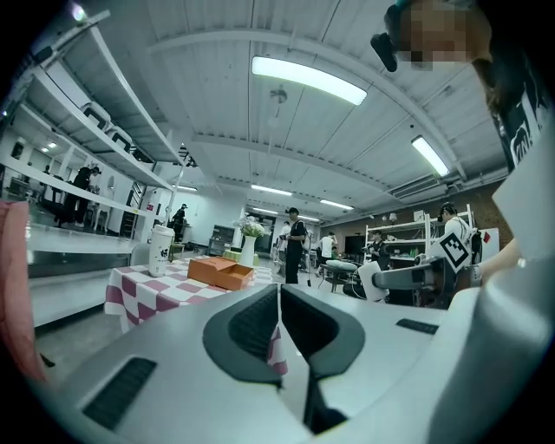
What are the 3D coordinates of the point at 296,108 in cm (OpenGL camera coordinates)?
(28.4, 167.3, -159.8)

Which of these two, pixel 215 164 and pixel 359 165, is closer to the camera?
pixel 359 165

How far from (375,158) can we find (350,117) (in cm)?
117.2

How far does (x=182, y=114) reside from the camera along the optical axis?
1.67m

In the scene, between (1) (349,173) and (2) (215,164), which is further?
(2) (215,164)

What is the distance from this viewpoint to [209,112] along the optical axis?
1.76 metres

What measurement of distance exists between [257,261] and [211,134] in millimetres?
2785

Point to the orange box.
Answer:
(222, 270)

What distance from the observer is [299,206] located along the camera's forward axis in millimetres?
4654

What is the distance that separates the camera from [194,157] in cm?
266.6

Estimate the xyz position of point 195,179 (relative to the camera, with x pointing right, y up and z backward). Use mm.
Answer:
(-3065, 1535, -4356)

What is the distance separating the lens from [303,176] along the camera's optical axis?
11.475ft

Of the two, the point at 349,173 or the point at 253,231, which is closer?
the point at 253,231

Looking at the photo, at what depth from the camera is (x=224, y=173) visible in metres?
3.97

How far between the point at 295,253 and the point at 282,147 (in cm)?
217.1

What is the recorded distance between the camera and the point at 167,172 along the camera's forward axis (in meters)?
1.76

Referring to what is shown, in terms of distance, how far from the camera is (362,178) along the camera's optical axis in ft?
9.25

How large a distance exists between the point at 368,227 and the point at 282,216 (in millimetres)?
3005
